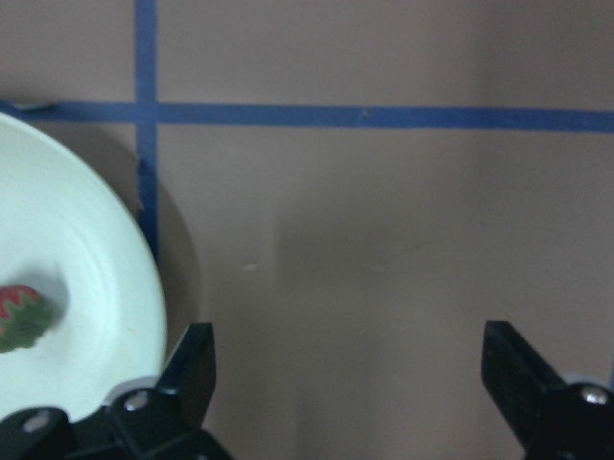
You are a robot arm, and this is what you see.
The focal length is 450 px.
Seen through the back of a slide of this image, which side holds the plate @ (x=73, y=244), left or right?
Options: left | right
right
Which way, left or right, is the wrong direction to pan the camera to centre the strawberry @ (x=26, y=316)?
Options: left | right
right
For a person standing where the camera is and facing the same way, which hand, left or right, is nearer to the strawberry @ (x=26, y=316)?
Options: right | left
left
